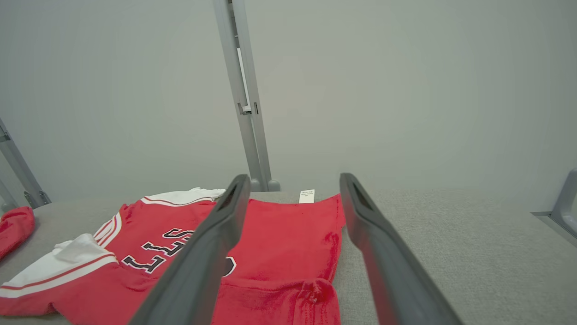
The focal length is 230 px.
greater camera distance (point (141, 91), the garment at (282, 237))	point (141, 91)
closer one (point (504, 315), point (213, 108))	point (504, 315)
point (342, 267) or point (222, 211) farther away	point (342, 267)
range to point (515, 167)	64.9 centimeters
